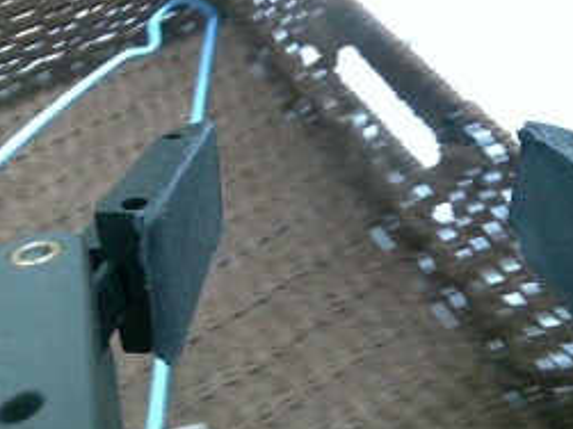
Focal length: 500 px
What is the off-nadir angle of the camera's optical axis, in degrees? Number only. 29
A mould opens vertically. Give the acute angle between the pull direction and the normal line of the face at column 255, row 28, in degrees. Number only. 86
